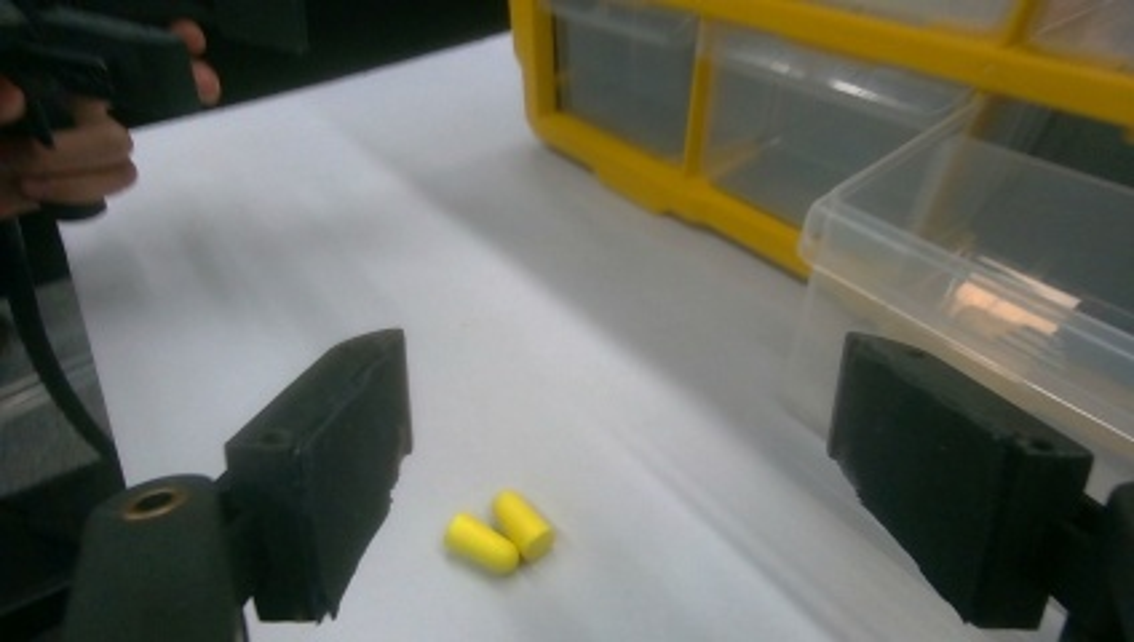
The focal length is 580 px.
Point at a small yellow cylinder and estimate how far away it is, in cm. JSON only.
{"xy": [525, 528], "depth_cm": 18.6}
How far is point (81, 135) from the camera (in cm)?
25.1
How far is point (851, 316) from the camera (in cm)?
16.8
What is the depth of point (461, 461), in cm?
21.8
